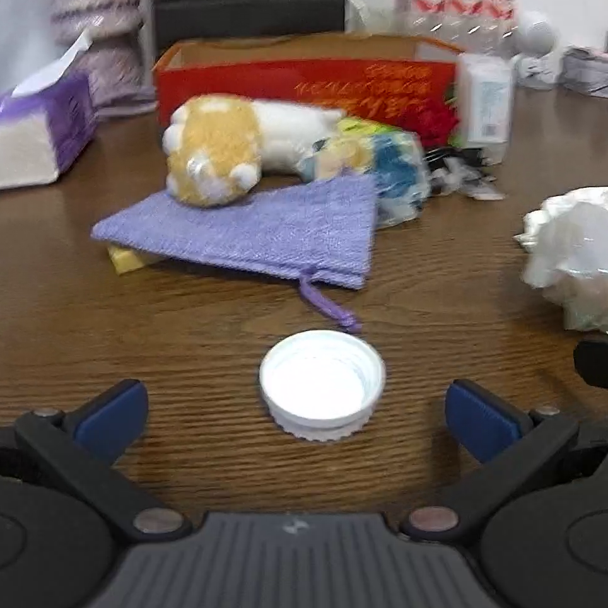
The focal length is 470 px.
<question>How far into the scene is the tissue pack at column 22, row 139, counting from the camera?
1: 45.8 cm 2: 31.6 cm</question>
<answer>2</answer>
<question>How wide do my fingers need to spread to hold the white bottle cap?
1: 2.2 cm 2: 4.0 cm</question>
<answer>2</answer>
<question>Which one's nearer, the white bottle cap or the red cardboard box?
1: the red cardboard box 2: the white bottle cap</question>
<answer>2</answer>
